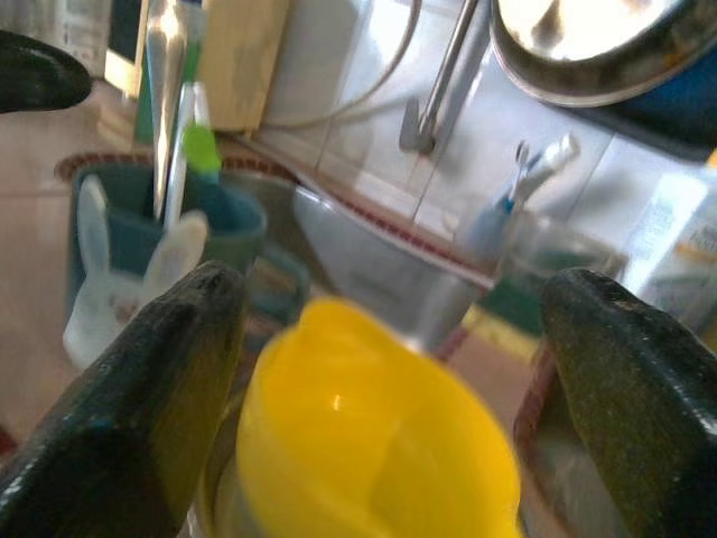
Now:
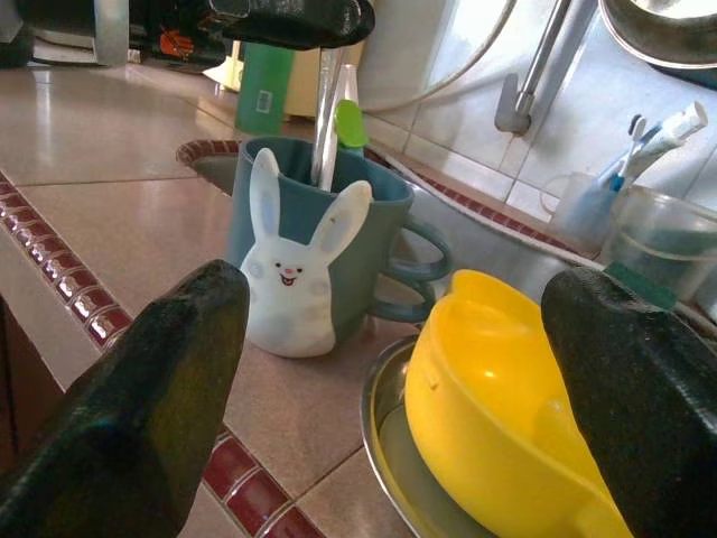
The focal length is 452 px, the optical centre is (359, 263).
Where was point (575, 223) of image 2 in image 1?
[473, 242]
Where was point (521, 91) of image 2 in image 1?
[424, 114]
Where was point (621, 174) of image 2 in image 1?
[511, 197]
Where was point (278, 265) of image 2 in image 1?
[110, 299]
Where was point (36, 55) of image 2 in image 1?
out of view
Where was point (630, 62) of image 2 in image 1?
[517, 92]
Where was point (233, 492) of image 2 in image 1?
out of view
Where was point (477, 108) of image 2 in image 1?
[386, 128]
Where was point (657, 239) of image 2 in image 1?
[539, 259]
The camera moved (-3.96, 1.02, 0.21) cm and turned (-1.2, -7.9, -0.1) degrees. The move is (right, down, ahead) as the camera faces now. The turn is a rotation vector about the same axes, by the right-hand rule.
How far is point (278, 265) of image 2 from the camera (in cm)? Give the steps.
In image 1: (110, 299)
Lens distortion: small
Corrected for the turn = (110, 299) rotated by (1.2, 7.9, 0.1) degrees = (186, 287)
Parallax in x = 186 - 278 = -92 px
Pixels from centre = 186 - 359 = -173 px
Depth = (focal length * move right - pixels from centre * move ahead) / parallax = (452 * (-3.96) - (-173) * 0.21) / (-92) = (-1789.92 - (-36.33)) / (-92) = -1753.59 / (-92) = 19.1 cm
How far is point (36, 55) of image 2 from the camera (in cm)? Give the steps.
In image 1: out of view, so can't triangulate
Estimated depth ≈ 60.8 cm
